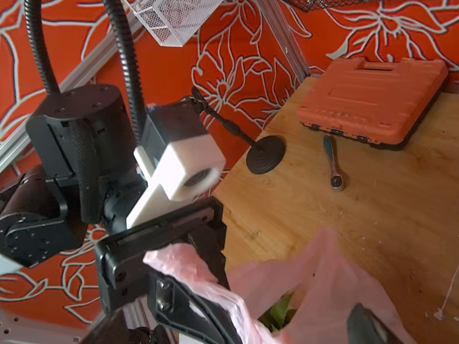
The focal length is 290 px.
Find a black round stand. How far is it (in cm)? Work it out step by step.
Pixel: (267, 152)
Endpoints: (247, 164), (285, 145)
Size in the image = √((285 − 247)² + (164 − 145)²) = 42 px
Real size ≈ 11.4 cm
Depth = focal length × real size / size in the image = 290 × 11.4 / 42 = 78.7 cm
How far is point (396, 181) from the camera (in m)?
0.524
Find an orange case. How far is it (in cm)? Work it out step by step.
Pixel: (366, 103)
Endpoints: (306, 97), (428, 104)
Size in the image = √((428 − 306)² + (104 − 97)²) = 122 px
Real size ≈ 26.4 cm
Depth = focal length × real size / size in the image = 290 × 26.4 / 122 = 62.8 cm
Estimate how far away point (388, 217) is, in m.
0.493
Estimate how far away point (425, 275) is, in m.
0.414
